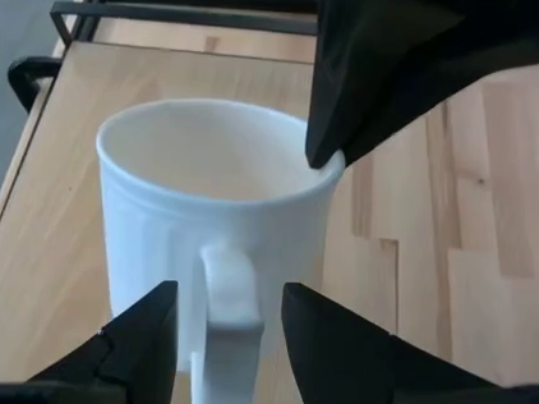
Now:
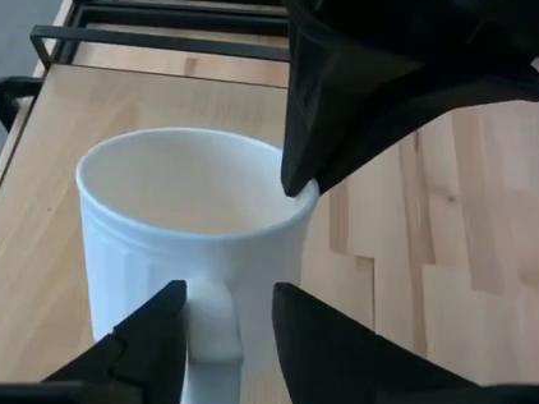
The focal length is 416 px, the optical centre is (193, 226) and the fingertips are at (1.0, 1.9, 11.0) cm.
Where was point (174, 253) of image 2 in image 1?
[194, 219]
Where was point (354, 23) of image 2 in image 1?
out of view
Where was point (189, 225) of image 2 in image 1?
[210, 192]
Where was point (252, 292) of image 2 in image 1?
[272, 263]
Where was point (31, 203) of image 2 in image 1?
[51, 184]
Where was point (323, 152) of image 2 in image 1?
[352, 121]
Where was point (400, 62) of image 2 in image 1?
[440, 13]
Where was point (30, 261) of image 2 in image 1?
[51, 241]
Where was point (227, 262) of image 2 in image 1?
[249, 230]
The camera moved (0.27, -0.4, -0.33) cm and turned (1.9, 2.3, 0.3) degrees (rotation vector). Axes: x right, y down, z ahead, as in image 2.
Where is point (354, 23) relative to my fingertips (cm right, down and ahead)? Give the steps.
Same point in image 1: out of view, so can't triangulate
Depth ≈ 10.5 cm
Right of the camera = (x − centre x) × depth / focal length = (354 − 193) × 10.5 / 416 = 4.1 cm
Down from the camera = (y − centre y) × depth / focal length = (23 − 226) × 10.5 / 416 = -5.1 cm
From the fingertips = (right, down, depth) − fingertips = (4.1, -5.1, 10.5) − (1.0, 1.9, 11.0) = (3.1, -7.0, -0.5) cm
Would closing now pinch that exact spot? no
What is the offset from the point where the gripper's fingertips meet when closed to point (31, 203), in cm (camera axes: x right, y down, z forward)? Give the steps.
Same point in image 1: (51, 184)
Lens distortion: small
With the camera's turn undone = (51, 184) rotated by (-1.9, -2.3, -0.3) degrees = (32, 198)
Parallax in y = 198 − 203 = -5 px, too small to triangulate
Depth ≈ 26.9 cm
Right of the camera = (x − centre x) × depth / focal length = (31 − 193) × 26.9 / 416 = -10.5 cm
Down from the camera = (y − centre y) × depth / focal length = (203 − 226) × 26.9 / 416 = -1.5 cm
From the fingertips = (right, down, depth) − fingertips = (-10.5, -1.5, 26.9) − (1.0, 1.9, 11.0) = (-11.5, -3.4, 15.9) cm
Would closing now pinch that exact spot? no
